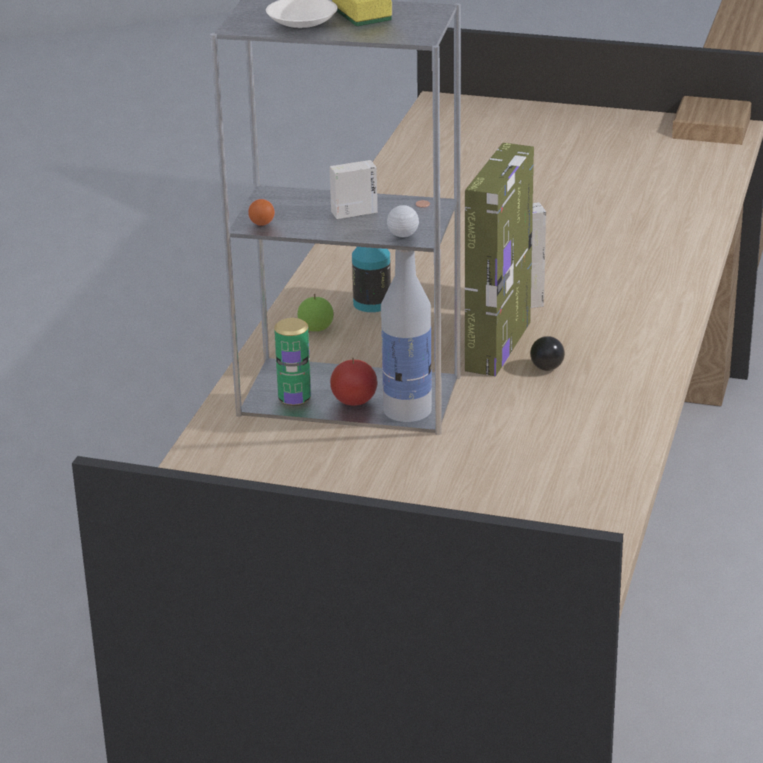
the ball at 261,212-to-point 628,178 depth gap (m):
0.91
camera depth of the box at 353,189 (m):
2.96
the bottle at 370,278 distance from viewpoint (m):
3.36
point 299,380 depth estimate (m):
3.09
